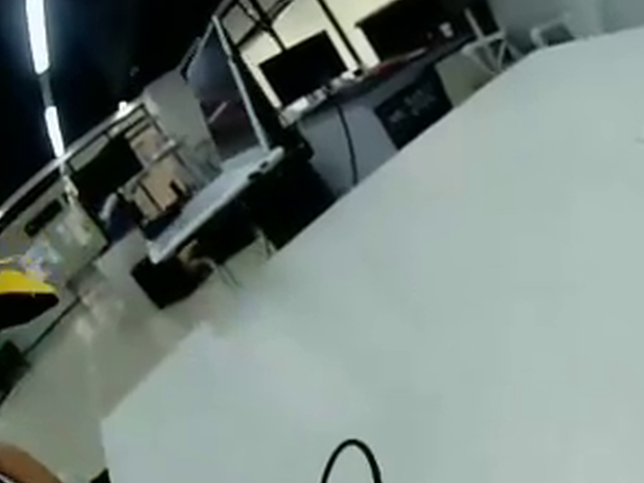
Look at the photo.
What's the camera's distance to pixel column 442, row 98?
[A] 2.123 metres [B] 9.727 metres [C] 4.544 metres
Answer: [A]
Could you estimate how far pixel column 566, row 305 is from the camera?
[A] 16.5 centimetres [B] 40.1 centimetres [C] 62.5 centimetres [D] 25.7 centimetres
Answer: [D]
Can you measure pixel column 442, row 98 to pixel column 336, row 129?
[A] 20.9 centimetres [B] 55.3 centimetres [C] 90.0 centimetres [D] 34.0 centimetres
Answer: [B]
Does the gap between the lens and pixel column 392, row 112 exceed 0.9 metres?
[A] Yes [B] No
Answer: [A]
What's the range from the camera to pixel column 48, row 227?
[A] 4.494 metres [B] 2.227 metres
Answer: [A]
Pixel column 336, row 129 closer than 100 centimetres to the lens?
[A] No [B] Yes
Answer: [A]
